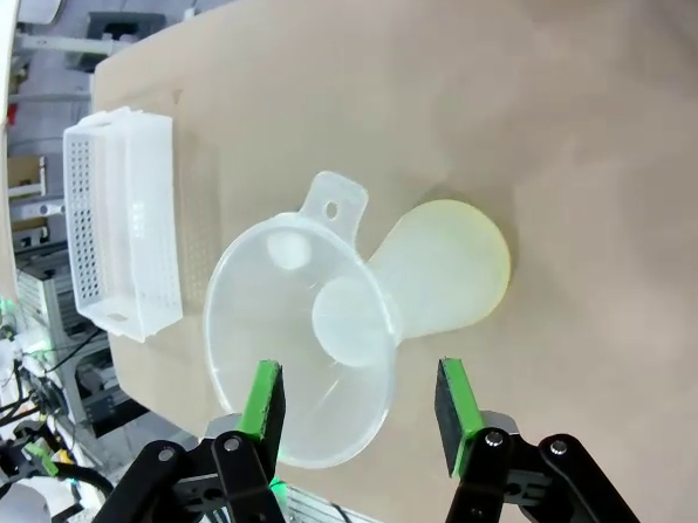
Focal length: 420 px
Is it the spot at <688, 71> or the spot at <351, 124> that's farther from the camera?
The spot at <351, 124>
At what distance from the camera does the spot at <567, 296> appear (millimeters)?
About 298 mm
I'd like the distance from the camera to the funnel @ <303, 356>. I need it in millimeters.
About 217 mm
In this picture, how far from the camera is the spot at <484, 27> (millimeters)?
About 289 mm
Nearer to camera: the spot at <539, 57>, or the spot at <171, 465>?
The spot at <171, 465>
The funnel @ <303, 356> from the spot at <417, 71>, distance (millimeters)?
About 246 mm
